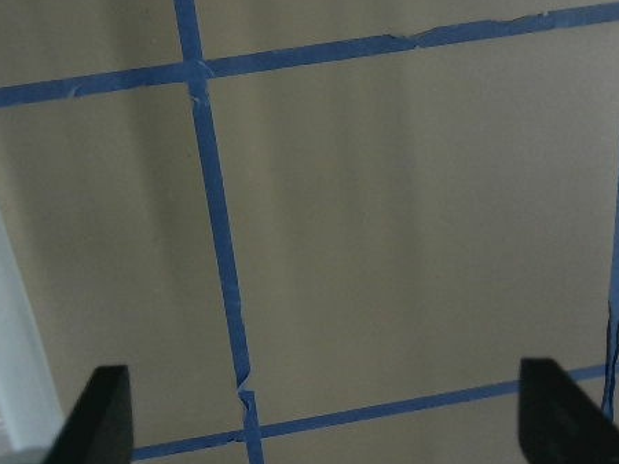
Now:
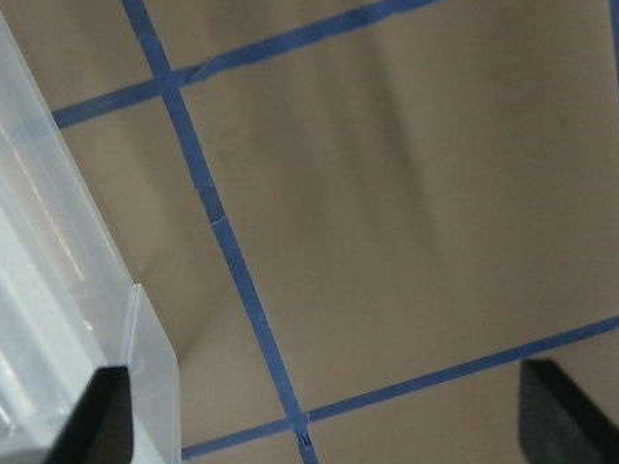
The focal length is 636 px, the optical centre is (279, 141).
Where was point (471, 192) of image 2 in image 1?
[58, 294]
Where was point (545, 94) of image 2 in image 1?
[133, 210]
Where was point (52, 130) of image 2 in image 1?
out of view
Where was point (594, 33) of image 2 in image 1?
[183, 160]
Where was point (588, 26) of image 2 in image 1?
[175, 153]
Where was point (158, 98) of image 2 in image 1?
out of view
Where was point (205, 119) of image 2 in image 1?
out of view
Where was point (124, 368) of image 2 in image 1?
on the gripper
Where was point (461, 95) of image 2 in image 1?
[44, 199]
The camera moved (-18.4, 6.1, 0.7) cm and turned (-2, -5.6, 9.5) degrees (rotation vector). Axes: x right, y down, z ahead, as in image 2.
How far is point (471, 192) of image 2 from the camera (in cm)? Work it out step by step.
Same point in image 1: (58, 294)
Lens distortion: small
Corrected for the turn = (58, 294) rotated by (2, 5.6, -9.5) degrees = (152, 295)
Parallax in x = 152 − 471 = -319 px
Pixels from centre = 152 − 279 = -127 px
Depth = (focal length × move right − pixels from centre × move ahead) ÷ parallax = (636 × (-18.4) − (-127) × 0.7) ÷ (-319) = (-11702.4 − (-88.9)) ÷ (-319) = -11613.5 ÷ (-319) = 36.4 cm
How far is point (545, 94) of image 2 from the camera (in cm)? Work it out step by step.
Same point in image 1: (133, 210)
Lens distortion: small
Corrected for the turn = (133, 210) rotated by (2, 5.6, -9.5) degrees = (209, 204)
Parallax in x = 209 − 545 = -336 px
Pixels from centre = 209 − 279 = -70 px
Depth = (focal length × move right − pixels from centre × move ahead) ÷ parallax = (636 × (-18.4) − (-70) × 0.7) ÷ (-336) = (-11702.4 − (-49)) ÷ (-336) = -11653.4 ÷ (-336) = 34.7 cm
